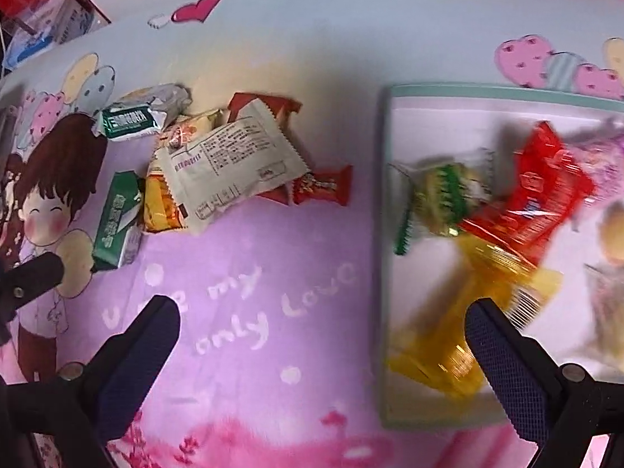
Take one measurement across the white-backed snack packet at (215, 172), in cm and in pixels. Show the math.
True size ≈ 8.5 cm
Edge pixels: (173, 196), (283, 134)
Size in pixels = √((283 - 173)² + (196 - 134)²) = 126 px
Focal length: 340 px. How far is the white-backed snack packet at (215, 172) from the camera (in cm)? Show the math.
Distance from the camera = focal length · true size / size in pixels = 340 · 8.5 / 126 = 22.9 cm
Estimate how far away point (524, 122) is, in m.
0.227
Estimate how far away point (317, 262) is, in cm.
23.0
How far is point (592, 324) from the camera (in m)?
0.183
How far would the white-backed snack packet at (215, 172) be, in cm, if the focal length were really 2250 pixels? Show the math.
Distance from the camera = focal length · true size / size in pixels = 2250 · 8.5 / 126 = 151.8 cm
